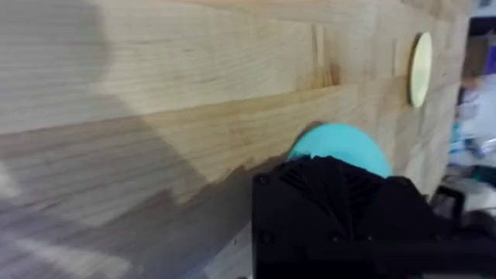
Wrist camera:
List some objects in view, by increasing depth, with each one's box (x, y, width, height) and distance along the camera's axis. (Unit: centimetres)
turquoise round disc: [288, 124, 103, 53], 20.1 cm
yellow round disc: [409, 33, 23, 75], 45.0 cm

